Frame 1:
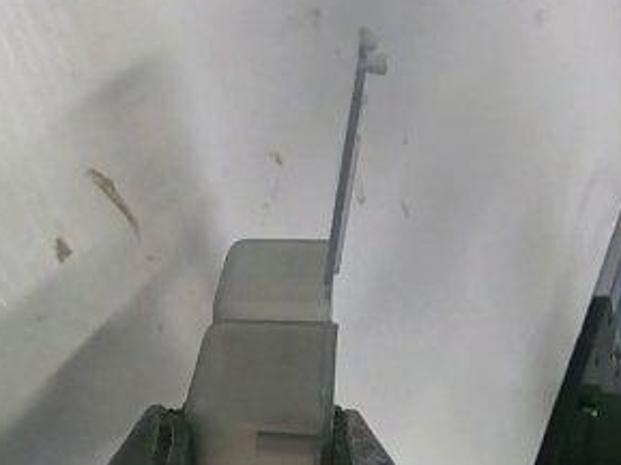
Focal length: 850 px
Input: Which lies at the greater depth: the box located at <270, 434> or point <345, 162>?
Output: point <345, 162>
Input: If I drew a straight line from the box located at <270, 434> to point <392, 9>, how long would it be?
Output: 17.1 centimetres
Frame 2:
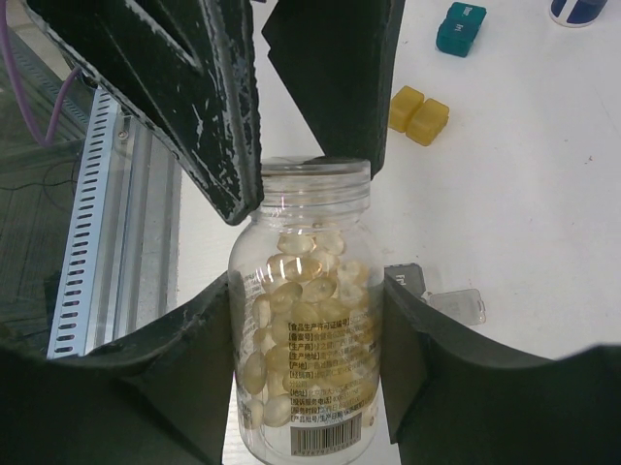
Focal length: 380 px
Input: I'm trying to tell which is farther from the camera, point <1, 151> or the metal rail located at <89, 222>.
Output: point <1, 151>
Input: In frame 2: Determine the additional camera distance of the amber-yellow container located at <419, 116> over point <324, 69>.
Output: 24.7 centimetres
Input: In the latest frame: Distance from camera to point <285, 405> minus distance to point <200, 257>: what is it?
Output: -26.1 centimetres
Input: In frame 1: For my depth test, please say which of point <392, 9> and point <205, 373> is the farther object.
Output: point <392, 9>
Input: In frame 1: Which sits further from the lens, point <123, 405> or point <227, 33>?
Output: point <227, 33>
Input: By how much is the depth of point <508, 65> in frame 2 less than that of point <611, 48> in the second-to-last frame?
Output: 11.6 centimetres
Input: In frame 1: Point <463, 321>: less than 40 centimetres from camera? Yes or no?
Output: yes
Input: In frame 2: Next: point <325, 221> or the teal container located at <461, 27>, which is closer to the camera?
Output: point <325, 221>
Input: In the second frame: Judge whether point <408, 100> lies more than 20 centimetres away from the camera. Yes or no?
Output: yes
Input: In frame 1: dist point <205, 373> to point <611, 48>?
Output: 46.5 centimetres
